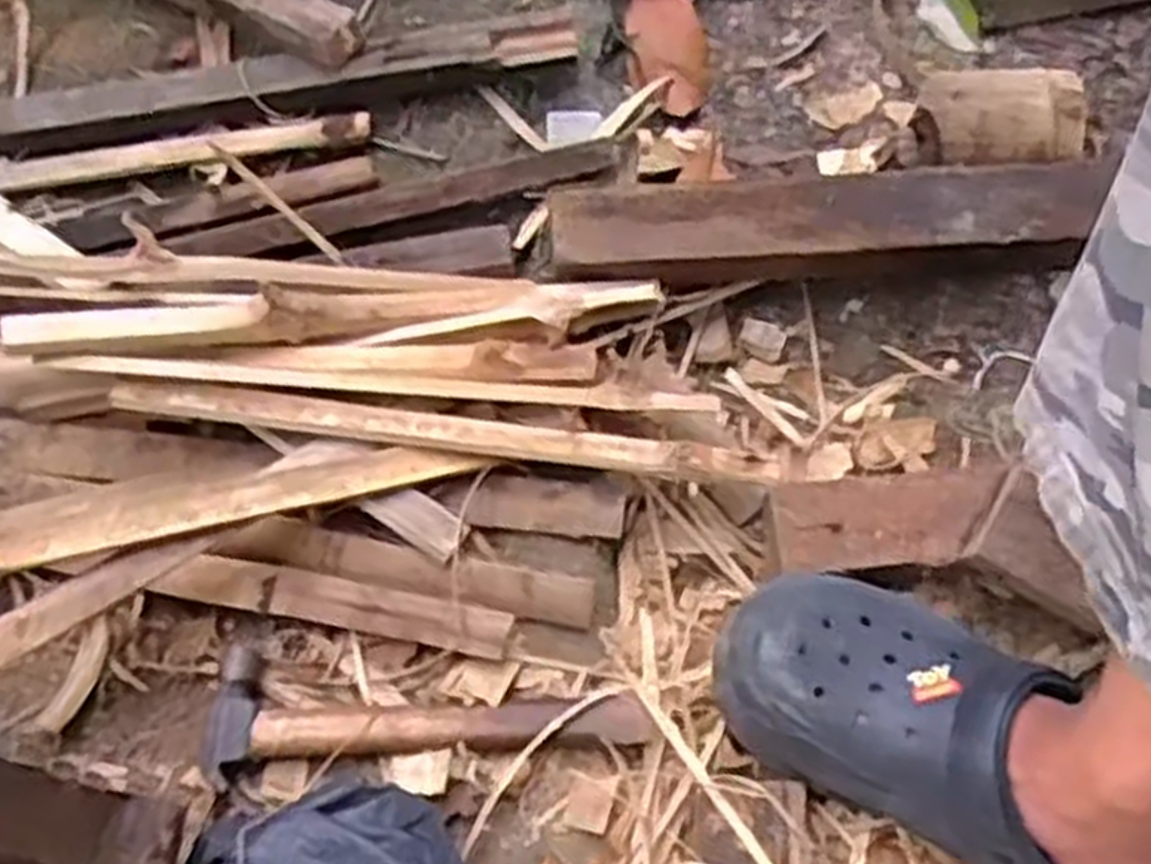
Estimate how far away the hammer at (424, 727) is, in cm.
66.4
